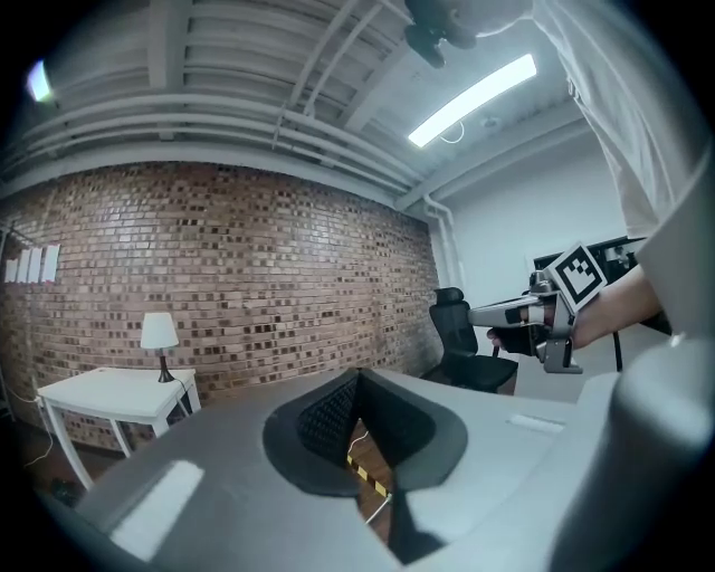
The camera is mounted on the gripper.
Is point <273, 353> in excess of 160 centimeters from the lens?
no

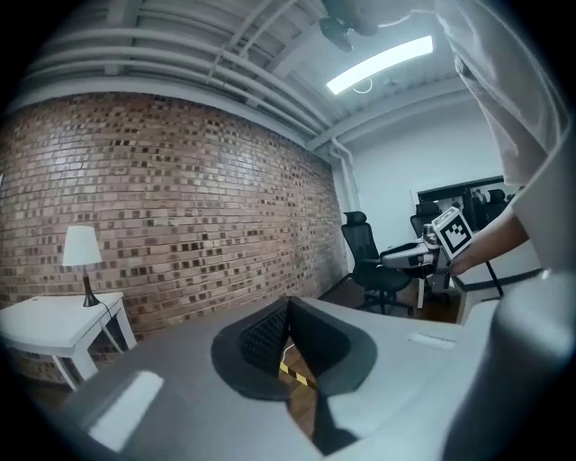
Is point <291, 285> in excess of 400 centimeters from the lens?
no

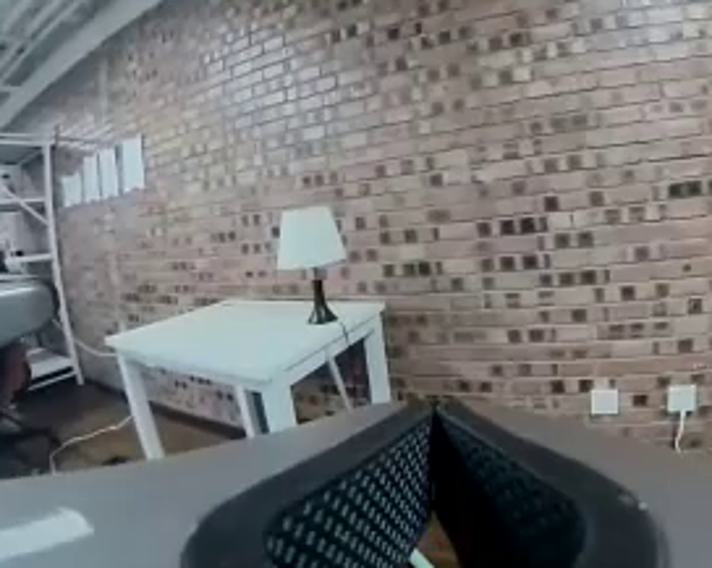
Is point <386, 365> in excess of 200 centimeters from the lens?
no

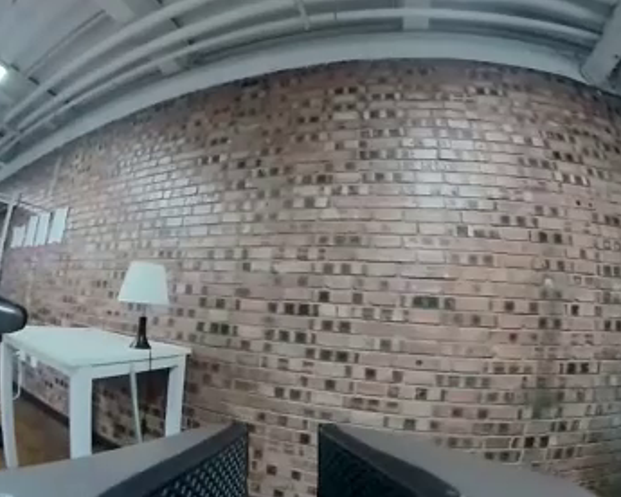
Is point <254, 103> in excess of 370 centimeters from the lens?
no

